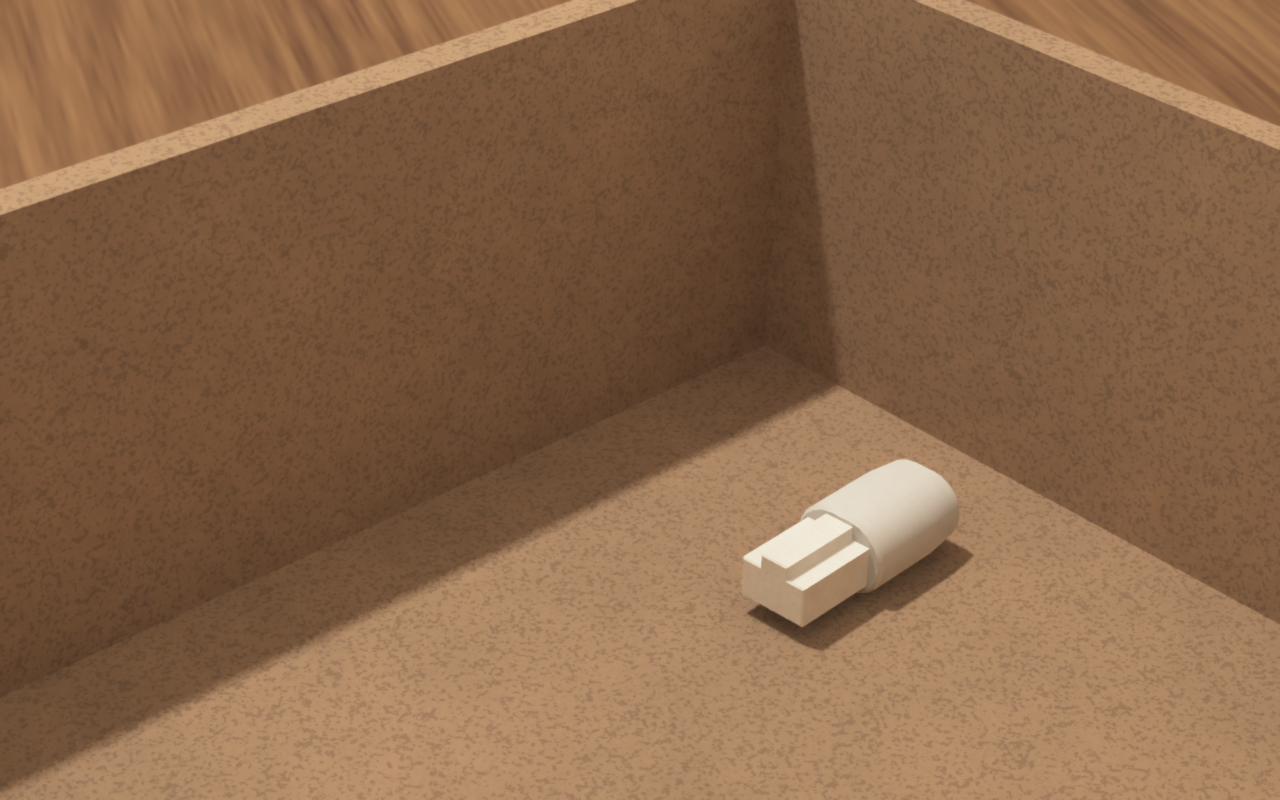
From the viewpoint of this photo, the spot at pixel (948, 157) is 40.8 centimetres away.
Between the spot at pixel (1188, 114) and the spot at pixel (1201, 80), the one that comes first in depth is the spot at pixel (1188, 114).
The range from the camera to the spot at pixel (1025, 441) is 41.7 centimetres.
The depth of the spot at pixel (1038, 216) is 39.8 centimetres.
The distance from the camera to the plug seen at (852, 541) is 38.8 centimetres.
The spot at pixel (153, 645) sits 37.8 centimetres from the camera.
The depth of the spot at pixel (569, 58) is 39.4 centimetres.
